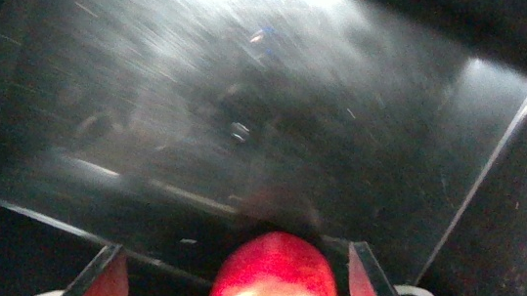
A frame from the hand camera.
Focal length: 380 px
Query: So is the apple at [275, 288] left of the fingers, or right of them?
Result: right
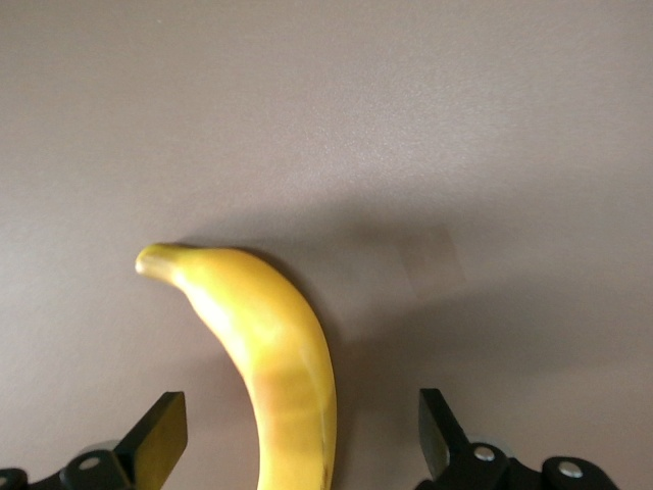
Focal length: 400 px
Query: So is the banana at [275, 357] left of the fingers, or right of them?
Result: left
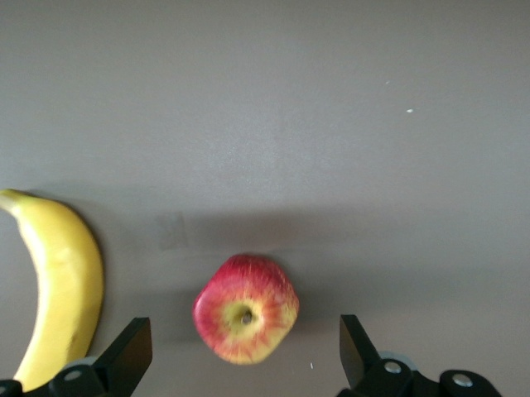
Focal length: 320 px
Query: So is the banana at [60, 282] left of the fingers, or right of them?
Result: left
